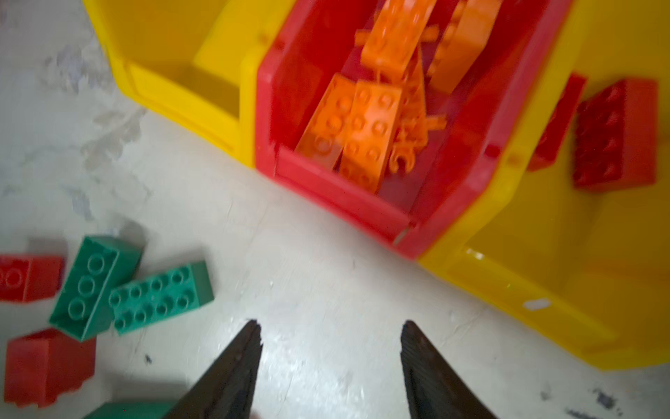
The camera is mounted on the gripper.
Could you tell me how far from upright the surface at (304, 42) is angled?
About 2 degrees.
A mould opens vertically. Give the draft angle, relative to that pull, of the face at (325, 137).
About 82 degrees.
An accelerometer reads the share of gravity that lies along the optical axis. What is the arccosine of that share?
About 6 degrees.
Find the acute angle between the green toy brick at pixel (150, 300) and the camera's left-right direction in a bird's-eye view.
About 17 degrees.
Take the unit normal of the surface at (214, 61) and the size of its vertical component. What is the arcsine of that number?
About 89 degrees.
